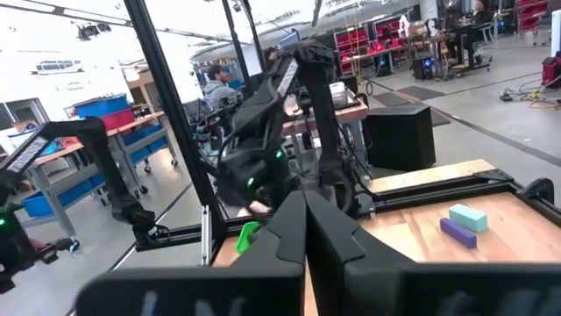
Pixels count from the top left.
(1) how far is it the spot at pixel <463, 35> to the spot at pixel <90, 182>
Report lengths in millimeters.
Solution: ~6536 mm
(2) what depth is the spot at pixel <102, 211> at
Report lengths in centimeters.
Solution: ~375.9 cm
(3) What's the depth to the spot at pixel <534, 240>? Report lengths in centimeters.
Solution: ~49.9 cm
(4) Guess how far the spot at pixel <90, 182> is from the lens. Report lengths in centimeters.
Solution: ~329.1 cm
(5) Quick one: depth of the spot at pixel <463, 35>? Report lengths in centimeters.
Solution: ~530.1 cm
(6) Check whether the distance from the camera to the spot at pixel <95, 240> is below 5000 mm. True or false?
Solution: true
